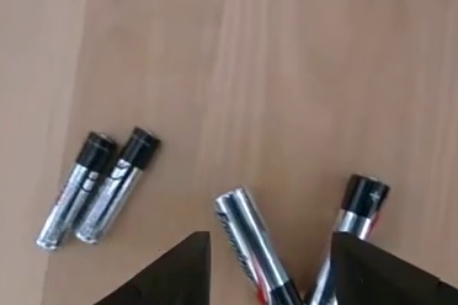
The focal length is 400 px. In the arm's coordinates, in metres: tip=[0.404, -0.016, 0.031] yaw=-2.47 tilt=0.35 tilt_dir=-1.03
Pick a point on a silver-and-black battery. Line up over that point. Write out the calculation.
Silver-and-black battery: at (276, 292)
Going straight down, the gripper lands at: (269, 237)
Gap right in the picture ≈ 0.002 m
Gap up in the picture ≈ -0.018 m
Picture right, in the arm's axes = (cos(yaw), sin(yaw)) = (cos(-2.47), sin(-2.47)) = (-0.783, -0.622)
Picture up, in the arm's axes = (-sin(yaw), cos(yaw)) = (0.622, -0.783)
Move = gap right * picture right + gap up * picture up = 0.002 * (-0.783, -0.622) + (-0.018) * (0.622, -0.783) = (-0.013, 0.013) m
Goal = tip + move = (0.404, -0.016) + (-0.013, 0.013) = (0.391, -0.003) m
Distance to move = sqrt((-0.013)^2 + 0.013^2) = 0.018 m
Lined up before the move (within 0.02 m)? 0.018 < 0.02, so yes
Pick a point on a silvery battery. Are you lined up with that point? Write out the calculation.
Silvery battery: at (363, 197)
Going straight down, the gripper lands at: (269, 237)
Gap right in the picture ≈ 0.032 m
Gap up in the picture ≈ 0.014 m
Picture right, in the arm's axes = (cos(yaw), sin(yaw)) = (cos(-2.47), sin(-2.47)) = (-0.783, -0.622)
Picture up, in the arm's axes = (-sin(yaw), cos(yaw)) = (0.622, -0.783)
Move = gap right * picture right + gap up * picture up = 0.032 * (-0.783, -0.622) + 0.014 * (0.622, -0.783) = (-0.016, -0.031) m
Goal = tip + move = (0.404, -0.016) + (-0.016, -0.031) = (0.388, -0.047) m
Distance to move = sqrt((-0.016)^2 + (-0.031)^2) = 0.035 m
Lined up (within 0.02 m)? 0.035 >= 0.02, so no
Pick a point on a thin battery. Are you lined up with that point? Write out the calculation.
Thin battery: at (138, 150)
Going straight down, the gripper lands at: (269, 237)
Gap right in the picture ≈ -0.044 m
Gap up in the picture ≈ 0.030 m
Picture right, in the arm's axes = (cos(yaw), sin(yaw)) = (cos(-2.47), sin(-2.47)) = (-0.783, -0.622)
Picture up, in the arm's axes = (-sin(yaw), cos(yaw)) = (0.622, -0.783)
Move = gap right * picture right + gap up * picture up = -0.044 * (-0.783, -0.622) + 0.030 * (0.622, -0.783) = (0.053, 0.004) m
Goal = tip + move = (0.404, -0.016) + (0.053, 0.004) = (0.457, -0.012) m
Distance to move = sqrt(0.053^2 + 0.004^2) = 0.053 m
Lined up (within 0.02 m)? 0.053 >= 0.02, so no
